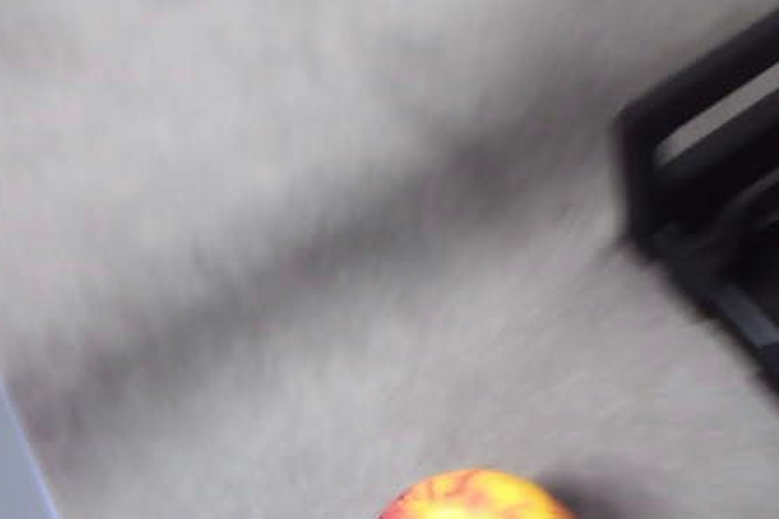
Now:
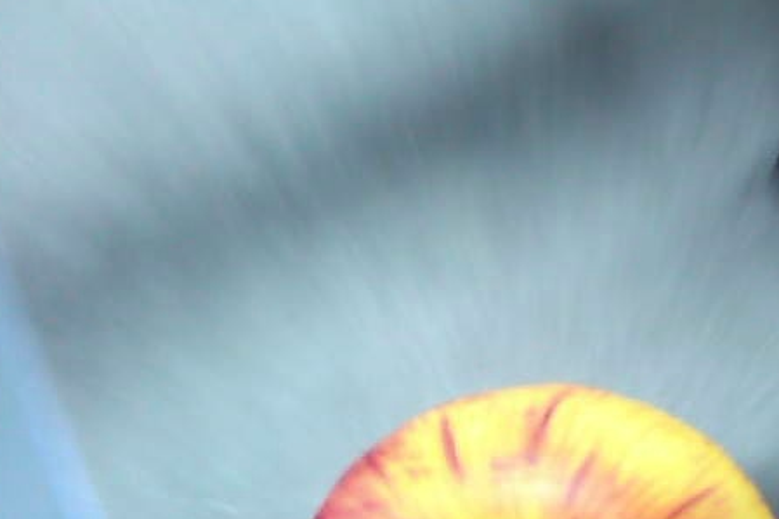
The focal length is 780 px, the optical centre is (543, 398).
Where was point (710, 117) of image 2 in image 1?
[566, 210]
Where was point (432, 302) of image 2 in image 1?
[357, 376]
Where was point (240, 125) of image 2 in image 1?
[195, 256]
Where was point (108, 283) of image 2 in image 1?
[92, 390]
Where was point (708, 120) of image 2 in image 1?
[565, 213]
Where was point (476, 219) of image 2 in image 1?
[388, 307]
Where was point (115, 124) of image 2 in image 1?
[94, 265]
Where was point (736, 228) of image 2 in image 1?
[594, 292]
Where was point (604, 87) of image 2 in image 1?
[482, 196]
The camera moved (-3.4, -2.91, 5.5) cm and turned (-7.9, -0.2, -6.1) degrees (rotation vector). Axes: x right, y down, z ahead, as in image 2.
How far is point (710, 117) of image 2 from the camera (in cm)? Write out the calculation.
Match in image 1: (566, 210)
Lens distortion: small
With the camera's turn undone = (566, 210) rotated by (7.9, 0.2, 6.1) degrees = (596, 96)
Shift in x = 596 − 710 = -114 px
Pixels from centre = 596 − 543 = 53 px
Depth = (focal length × move right − pixels from centre × move ahead) ÷ shift = (780 × (-3.4) − 53 × 5.5) ÷ (-114) = (-2652 − 291.5) ÷ (-114) = -2943.5 ÷ (-114) = 25.8 cm
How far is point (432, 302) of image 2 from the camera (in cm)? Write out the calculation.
Match in image 1: (357, 376)
Lens distortion: small
With the camera's turn undone = (357, 376) rotated by (7.9, 0.2, 6.1) degrees = (366, 248)
Shift in x = 366 − 432 = -66 px
Pixels from centre = 366 − 543 = -177 px
Depth = (focal length × move right − pixels from centre × move ahead) ÷ shift = (780 × (-3.4) − (-177) × 5.5) ÷ (-66) = (-2652 − (-973.5)) ÷ (-66) = -1678.5 ÷ (-66) = 25.4 cm
